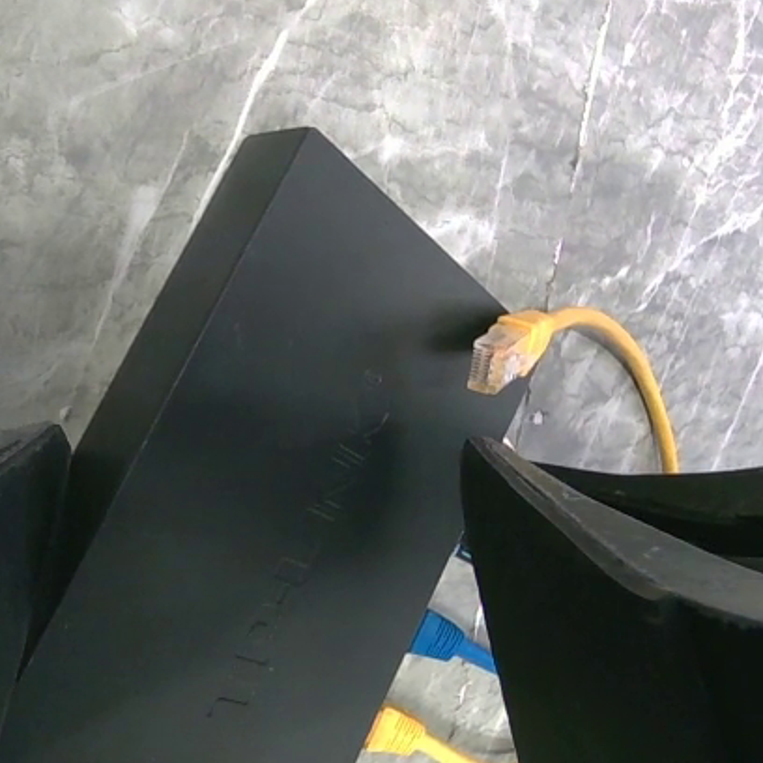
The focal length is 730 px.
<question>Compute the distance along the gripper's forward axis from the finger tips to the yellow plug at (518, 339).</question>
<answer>2.9 centimetres</answer>
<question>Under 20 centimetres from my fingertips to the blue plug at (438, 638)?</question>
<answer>yes</answer>
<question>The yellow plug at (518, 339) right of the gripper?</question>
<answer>yes</answer>
